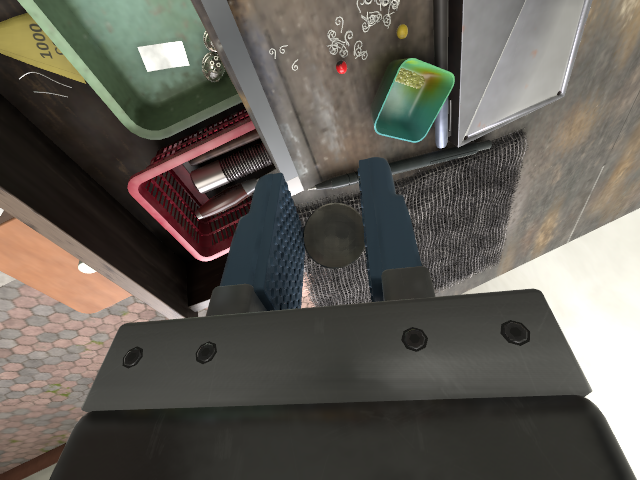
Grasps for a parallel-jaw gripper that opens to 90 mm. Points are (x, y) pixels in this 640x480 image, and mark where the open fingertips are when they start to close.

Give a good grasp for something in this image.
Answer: [[348, 140], [455, 34]]

